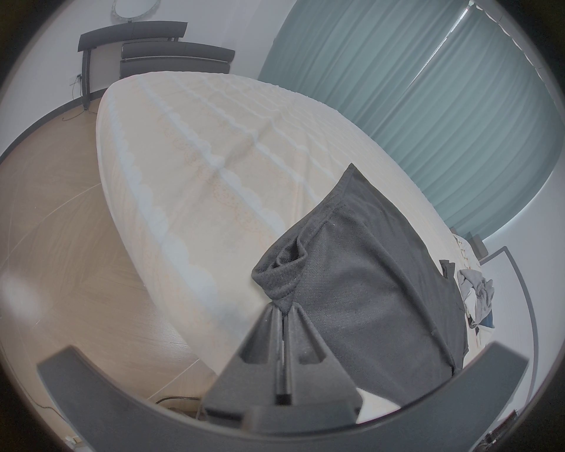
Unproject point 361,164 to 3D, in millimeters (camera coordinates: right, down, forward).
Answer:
(214, -166, 363)

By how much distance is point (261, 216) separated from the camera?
132 mm

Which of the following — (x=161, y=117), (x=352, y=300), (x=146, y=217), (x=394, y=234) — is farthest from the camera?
(x=394, y=234)

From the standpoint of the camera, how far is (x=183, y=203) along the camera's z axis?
10.7 centimetres

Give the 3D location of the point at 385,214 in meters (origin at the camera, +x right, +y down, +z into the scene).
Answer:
(0.180, -0.021, 0.233)

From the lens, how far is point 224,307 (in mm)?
84

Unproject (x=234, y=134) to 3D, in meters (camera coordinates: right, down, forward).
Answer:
(-0.062, -0.122, 0.181)

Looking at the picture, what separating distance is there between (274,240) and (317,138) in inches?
11.53

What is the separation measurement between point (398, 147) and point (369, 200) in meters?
1.485

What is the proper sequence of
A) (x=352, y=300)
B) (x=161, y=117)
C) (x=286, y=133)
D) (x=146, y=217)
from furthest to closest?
(x=286, y=133)
(x=161, y=117)
(x=352, y=300)
(x=146, y=217)

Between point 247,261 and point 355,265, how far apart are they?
0.106 m

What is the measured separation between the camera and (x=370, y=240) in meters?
0.163

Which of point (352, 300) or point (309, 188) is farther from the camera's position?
point (309, 188)

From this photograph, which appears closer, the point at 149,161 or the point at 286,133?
the point at 149,161

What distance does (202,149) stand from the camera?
0.143 meters

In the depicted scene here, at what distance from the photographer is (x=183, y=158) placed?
5.02 inches

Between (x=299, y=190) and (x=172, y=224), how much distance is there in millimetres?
132

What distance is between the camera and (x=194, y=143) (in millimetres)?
143

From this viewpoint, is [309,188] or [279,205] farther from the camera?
[309,188]

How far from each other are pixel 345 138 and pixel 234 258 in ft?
1.800

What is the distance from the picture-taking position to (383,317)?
12.4 cm

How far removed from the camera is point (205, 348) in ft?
0.242

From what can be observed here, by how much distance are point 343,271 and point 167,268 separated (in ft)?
0.464
